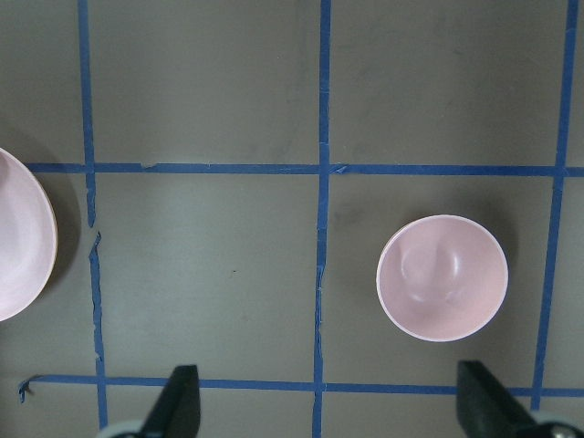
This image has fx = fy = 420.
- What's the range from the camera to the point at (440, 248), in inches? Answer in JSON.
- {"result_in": 17.0}
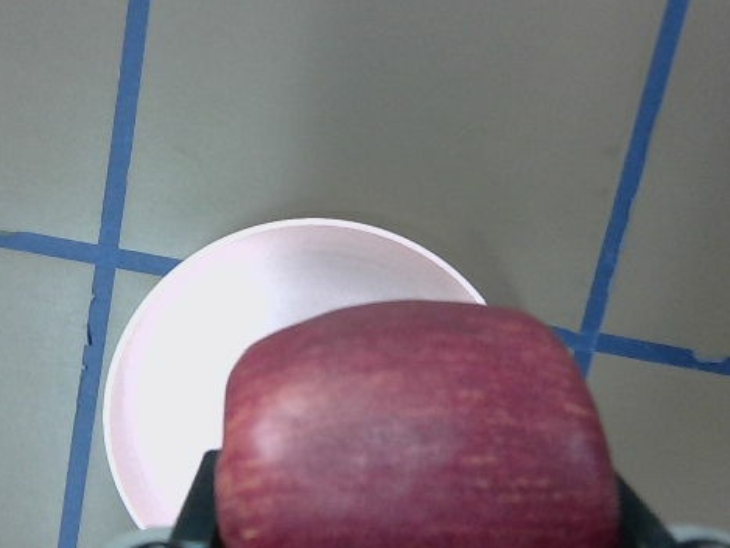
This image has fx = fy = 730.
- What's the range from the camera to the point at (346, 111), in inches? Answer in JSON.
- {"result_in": 13.5}
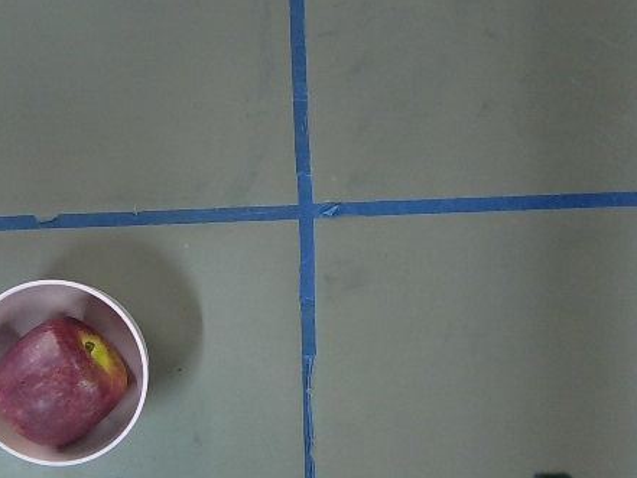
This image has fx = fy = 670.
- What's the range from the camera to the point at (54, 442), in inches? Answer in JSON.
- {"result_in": 16.5}
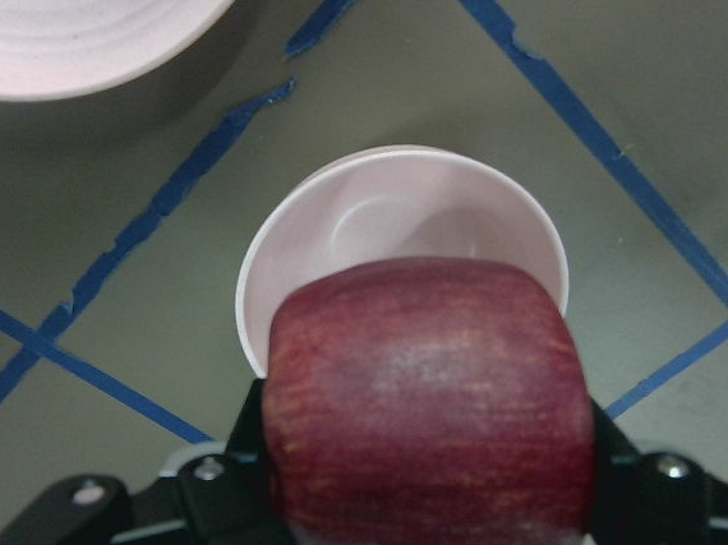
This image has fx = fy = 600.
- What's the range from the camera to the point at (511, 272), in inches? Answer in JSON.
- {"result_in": 5.6}
